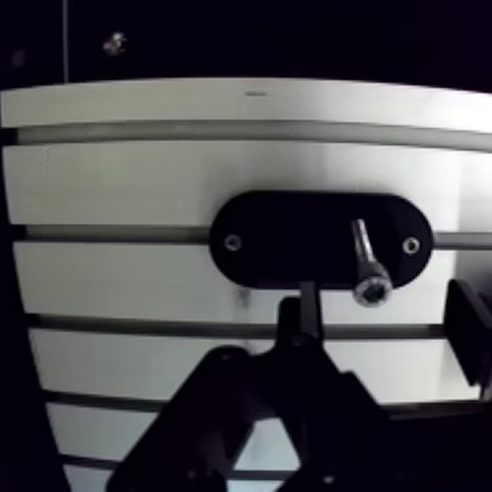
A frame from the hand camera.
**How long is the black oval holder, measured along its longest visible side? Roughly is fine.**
0.10 m.

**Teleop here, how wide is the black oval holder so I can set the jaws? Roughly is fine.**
0.04 m.

